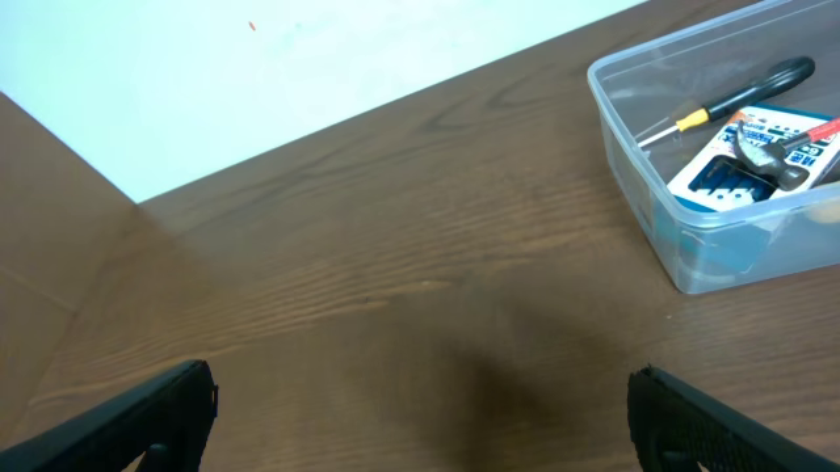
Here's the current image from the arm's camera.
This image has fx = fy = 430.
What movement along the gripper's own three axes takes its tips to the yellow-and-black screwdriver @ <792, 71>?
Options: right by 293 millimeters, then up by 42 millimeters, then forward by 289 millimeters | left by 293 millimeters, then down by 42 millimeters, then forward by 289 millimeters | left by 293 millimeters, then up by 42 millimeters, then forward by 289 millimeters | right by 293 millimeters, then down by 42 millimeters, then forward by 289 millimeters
right by 293 millimeters, then up by 42 millimeters, then forward by 289 millimeters
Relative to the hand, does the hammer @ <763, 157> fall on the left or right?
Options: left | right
right
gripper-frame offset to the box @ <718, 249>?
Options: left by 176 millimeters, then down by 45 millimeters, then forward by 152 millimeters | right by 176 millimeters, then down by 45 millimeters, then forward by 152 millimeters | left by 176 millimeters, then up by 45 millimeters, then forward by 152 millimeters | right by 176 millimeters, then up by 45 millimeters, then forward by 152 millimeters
right by 176 millimeters, then down by 45 millimeters, then forward by 152 millimeters
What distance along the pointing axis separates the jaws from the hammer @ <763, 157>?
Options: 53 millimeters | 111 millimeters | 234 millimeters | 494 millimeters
234 millimeters
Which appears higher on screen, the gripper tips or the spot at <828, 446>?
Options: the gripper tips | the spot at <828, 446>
the gripper tips
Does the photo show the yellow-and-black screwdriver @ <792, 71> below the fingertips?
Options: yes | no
no
